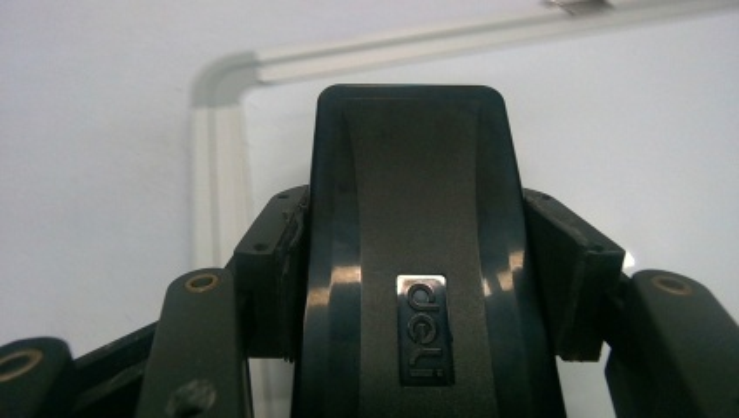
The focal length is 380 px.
Question: Any idea how far the black whiteboard eraser at (410, 253) is from point (372, 173)? [cm]
Answer: 2.2 centimeters

Question: Any idea how far point (359, 199) is from point (659, 126)? [cm]
Answer: 12.4 centimeters

Question: Any idea how far point (86, 296) is from point (326, 164)? [cm]
Answer: 8.7 centimeters

Question: Any idea how far point (340, 239) is from point (661, 86)? [cm]
Answer: 14.7 centimeters

Question: For this image, is the black whiteboard eraser at (410, 253) less than 3.7 centimeters away from the camera? Write 1 for yes and 0 for no.
Answer: 0

Question: Is point (659, 126) more distant from the camera than 8.5 centimeters? Write 1 for yes and 0 for no.
Answer: 1

